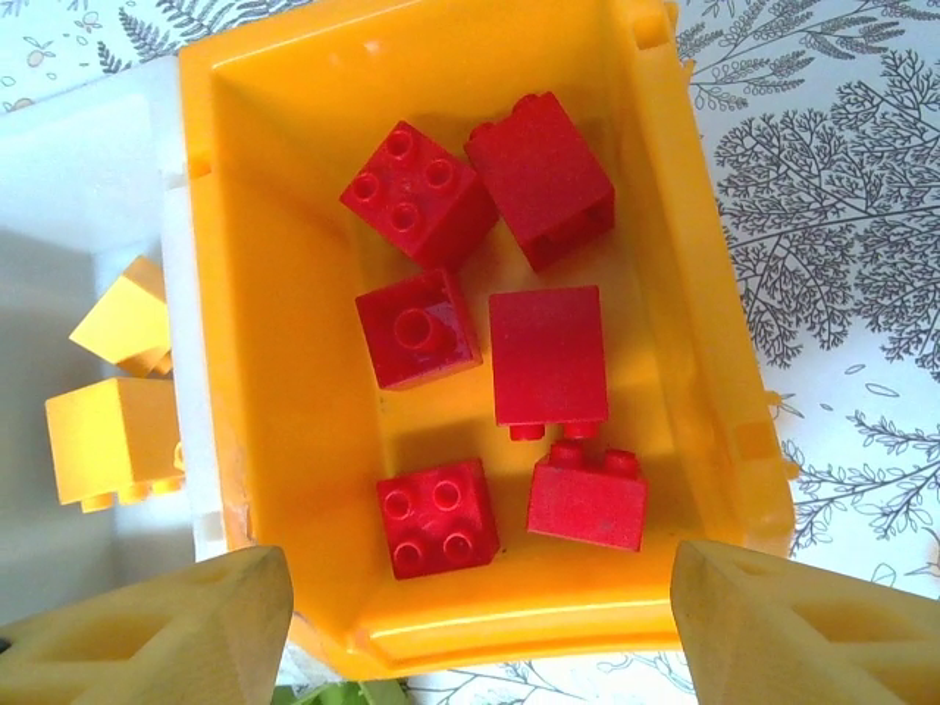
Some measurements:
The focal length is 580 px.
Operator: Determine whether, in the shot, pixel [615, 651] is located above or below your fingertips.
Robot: below
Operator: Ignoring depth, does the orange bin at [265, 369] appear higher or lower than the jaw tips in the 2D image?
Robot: higher
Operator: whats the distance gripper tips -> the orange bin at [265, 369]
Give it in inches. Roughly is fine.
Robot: 3
